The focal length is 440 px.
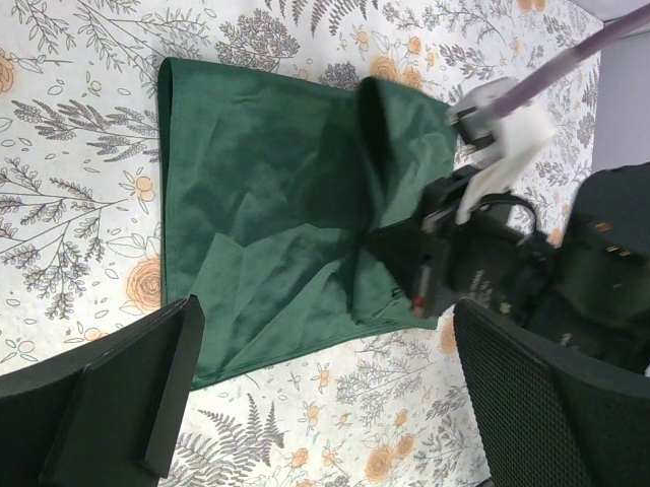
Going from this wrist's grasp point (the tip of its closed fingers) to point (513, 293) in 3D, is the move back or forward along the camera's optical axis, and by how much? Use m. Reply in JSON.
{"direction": "forward", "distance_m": 0.103}

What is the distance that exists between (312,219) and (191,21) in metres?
0.179

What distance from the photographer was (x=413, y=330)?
0.493 meters

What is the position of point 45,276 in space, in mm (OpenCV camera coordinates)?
(-175, 21, 273)

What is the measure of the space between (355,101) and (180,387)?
0.335 m

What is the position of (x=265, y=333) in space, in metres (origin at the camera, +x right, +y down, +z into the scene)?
(-0.050, 0.077, 0.372)

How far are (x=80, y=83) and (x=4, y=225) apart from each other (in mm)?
98

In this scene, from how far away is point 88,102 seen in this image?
27.9 centimetres

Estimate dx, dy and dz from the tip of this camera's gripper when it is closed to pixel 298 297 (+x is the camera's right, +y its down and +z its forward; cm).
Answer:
(-2.4, 2.8, 24.1)

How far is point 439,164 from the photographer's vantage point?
421mm

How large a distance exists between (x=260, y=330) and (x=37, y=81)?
23.3 cm

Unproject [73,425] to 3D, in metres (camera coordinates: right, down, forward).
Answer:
(-0.044, 0.032, 0.077)

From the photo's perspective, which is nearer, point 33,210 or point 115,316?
point 33,210

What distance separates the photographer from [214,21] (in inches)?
12.74

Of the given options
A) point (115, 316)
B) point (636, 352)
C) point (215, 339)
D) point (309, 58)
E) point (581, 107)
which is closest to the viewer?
point (636, 352)

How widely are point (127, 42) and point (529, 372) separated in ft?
1.015

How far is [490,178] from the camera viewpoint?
249 mm

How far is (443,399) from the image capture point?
0.542 metres

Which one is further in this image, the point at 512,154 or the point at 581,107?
the point at 581,107

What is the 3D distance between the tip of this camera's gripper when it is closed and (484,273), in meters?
0.153

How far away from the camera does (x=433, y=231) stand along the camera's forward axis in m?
0.278

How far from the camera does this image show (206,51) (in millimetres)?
322

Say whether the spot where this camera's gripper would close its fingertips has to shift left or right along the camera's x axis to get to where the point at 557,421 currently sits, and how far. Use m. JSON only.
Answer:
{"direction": "right", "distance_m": 0.043}

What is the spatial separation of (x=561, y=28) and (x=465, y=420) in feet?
1.900

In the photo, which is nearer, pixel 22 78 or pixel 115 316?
pixel 22 78

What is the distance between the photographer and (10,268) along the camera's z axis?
10.32 inches

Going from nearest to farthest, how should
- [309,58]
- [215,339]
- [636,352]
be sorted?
[636,352], [215,339], [309,58]
